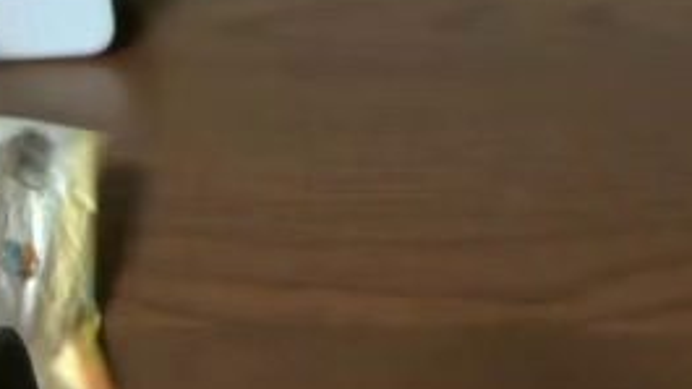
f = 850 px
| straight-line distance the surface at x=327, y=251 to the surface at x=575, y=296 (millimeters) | 101 |
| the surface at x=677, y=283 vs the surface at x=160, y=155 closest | surface at x=677, y=283 |
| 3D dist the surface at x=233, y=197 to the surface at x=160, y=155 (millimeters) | 53 |
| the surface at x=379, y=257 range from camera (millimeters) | 349 |
